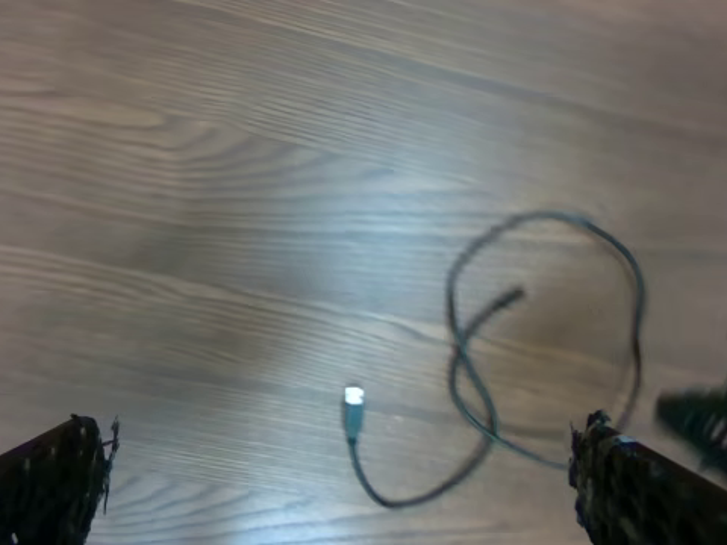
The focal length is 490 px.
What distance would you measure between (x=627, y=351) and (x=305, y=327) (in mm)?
293

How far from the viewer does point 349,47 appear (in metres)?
0.397

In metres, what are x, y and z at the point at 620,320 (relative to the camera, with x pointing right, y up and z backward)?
(0.231, -0.043, -0.448)

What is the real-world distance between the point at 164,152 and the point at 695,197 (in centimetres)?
46.6

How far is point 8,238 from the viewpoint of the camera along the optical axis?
360mm

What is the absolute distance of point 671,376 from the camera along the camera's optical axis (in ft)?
1.509

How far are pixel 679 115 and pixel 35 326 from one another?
57.2 centimetres

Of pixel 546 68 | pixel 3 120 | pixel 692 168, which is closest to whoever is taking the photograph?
pixel 3 120

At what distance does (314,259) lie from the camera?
40.0 cm

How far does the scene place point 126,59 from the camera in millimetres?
368

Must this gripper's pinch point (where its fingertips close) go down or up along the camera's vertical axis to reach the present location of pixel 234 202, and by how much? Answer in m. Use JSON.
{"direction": "up", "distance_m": 0.090}

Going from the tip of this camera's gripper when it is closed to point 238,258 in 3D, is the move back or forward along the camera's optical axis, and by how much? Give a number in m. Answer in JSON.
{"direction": "forward", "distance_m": 0.294}

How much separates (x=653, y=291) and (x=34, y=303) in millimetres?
522

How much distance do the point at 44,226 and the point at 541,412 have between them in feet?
1.434

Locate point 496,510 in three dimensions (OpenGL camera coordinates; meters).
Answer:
(0.117, -0.211, -0.437)

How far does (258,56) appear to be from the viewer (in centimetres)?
38.5

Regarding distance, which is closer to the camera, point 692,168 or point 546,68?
point 546,68

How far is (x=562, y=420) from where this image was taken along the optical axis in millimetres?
444

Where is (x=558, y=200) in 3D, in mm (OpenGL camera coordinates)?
(169, 63, -433)

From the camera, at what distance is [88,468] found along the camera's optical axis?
8.9 cm

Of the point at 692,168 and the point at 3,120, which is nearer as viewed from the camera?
the point at 3,120

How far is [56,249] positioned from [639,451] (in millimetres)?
401

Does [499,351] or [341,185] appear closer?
[341,185]

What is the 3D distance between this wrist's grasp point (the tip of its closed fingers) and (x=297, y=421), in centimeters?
32.5

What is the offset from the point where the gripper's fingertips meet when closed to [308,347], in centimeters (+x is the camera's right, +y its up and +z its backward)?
(-4.1, -2.7, -30.7)

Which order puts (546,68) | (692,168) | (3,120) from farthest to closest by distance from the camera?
1. (692,168)
2. (546,68)
3. (3,120)

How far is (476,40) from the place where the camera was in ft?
1.359
